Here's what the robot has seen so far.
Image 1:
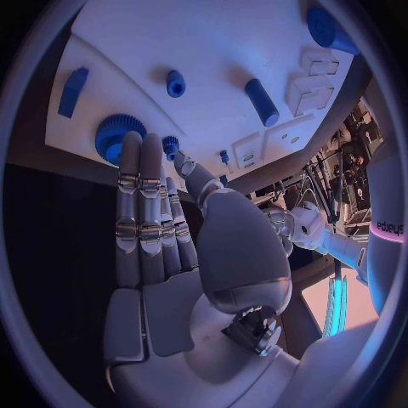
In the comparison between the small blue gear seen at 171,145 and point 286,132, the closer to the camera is the small blue gear seen at 171,145.
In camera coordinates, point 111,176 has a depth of 16.1 cm.
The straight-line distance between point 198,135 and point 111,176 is 15.7 cm.
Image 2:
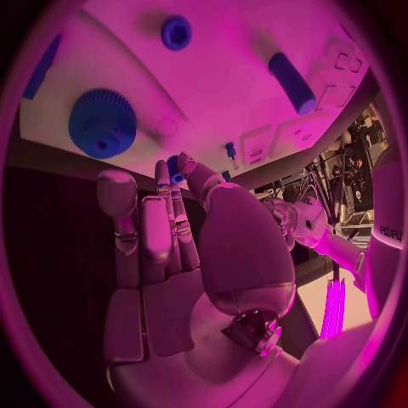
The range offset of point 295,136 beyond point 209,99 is 7.2 cm.
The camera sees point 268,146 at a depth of 17.7 cm.
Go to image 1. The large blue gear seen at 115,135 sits 8.4 cm from the camera.
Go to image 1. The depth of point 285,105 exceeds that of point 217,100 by 2.0 cm.
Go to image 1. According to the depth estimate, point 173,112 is 9.2 cm from the camera.
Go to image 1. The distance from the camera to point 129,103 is 7.5 cm.
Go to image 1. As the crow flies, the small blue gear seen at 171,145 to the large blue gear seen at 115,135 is 6.7 cm.
